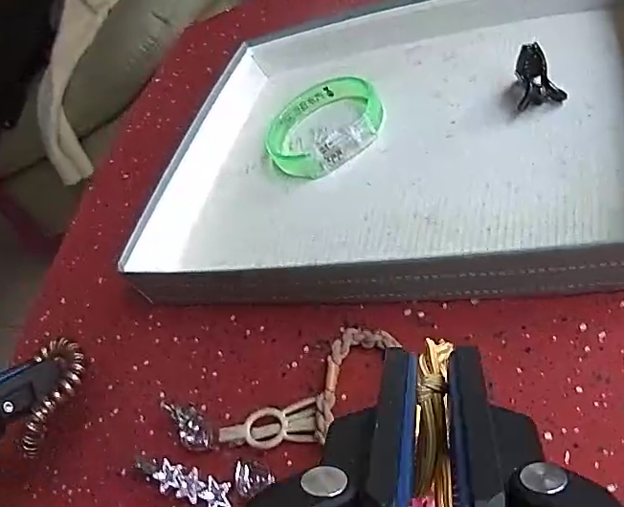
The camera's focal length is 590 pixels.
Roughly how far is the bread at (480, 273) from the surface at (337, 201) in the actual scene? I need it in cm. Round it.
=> I don't see the bread anywhere in the frame.
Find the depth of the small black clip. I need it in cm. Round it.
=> 28 centimetres
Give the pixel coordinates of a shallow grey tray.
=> (402, 278)
